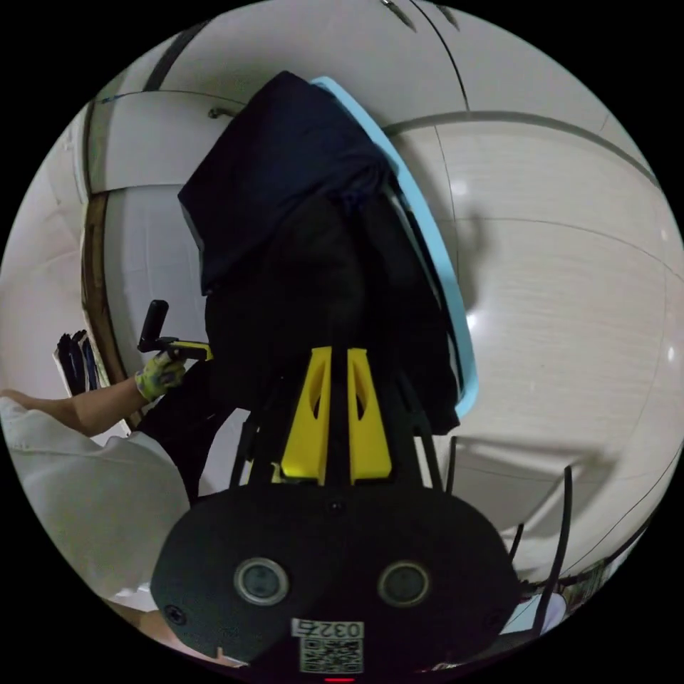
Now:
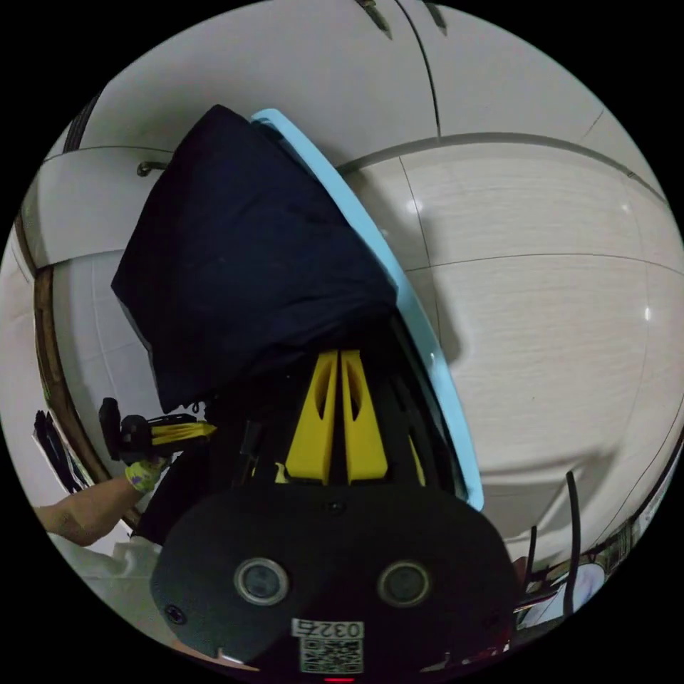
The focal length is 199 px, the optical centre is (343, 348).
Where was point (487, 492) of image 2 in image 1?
[483, 465]
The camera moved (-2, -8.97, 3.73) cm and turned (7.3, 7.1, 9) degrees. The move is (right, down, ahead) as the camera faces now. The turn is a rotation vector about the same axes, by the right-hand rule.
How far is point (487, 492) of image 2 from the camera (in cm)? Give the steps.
Match in image 1: (483, 465)
Lens distortion: too large to triangulate
Estimated depth ≈ 39.0 cm
